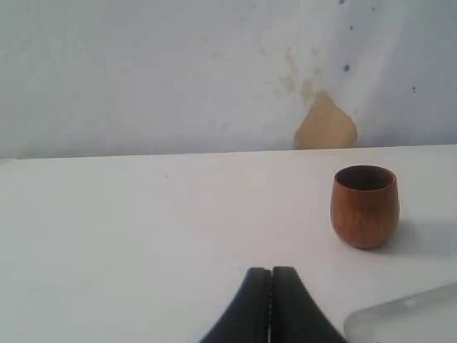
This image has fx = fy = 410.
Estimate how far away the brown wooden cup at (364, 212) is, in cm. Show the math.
Actual size ≈ 9.2 cm
Opposite edges: (364, 165), (364, 249)
Apparent size = 249 - 165 = 84 px
Distance = focal length × actual size / apparent size = 410 × 9.2 / 84 = 44.9 cm
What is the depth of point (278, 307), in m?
0.093
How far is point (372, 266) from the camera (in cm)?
42.2
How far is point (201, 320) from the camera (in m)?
0.379
